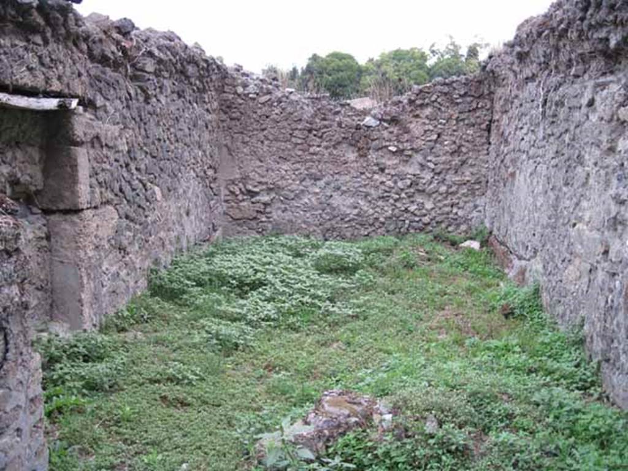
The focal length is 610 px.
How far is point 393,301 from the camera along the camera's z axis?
20.4 ft

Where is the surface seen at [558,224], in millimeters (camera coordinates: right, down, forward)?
(2125, -93, 5316)

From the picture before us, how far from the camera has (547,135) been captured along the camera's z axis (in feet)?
19.2

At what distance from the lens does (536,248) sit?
609 centimetres

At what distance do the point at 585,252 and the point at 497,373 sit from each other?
44.6 inches

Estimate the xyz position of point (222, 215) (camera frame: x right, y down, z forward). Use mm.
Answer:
(-1403, -307, 9422)

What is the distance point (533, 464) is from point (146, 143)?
191 inches

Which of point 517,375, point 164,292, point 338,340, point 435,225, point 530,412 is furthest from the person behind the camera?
point 435,225

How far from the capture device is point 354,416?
3.30 meters

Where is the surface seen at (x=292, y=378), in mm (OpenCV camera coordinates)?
(-150, 1017, 4344)

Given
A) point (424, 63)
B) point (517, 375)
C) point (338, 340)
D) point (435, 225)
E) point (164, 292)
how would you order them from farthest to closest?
1. point (424, 63)
2. point (435, 225)
3. point (164, 292)
4. point (338, 340)
5. point (517, 375)

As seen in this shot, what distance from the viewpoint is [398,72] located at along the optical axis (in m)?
17.1

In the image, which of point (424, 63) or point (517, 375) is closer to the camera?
point (517, 375)

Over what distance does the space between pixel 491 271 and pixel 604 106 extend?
3.38 meters

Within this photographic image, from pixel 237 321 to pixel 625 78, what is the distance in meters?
3.60

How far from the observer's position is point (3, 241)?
263 cm

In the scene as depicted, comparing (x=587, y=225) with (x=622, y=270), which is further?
(x=587, y=225)

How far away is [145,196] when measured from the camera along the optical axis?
20.5 ft

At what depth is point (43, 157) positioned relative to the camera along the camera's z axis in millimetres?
4703

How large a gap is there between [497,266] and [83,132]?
5.14 m

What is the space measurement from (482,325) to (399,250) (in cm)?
305

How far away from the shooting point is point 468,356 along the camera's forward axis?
4.63 meters

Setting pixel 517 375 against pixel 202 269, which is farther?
pixel 202 269
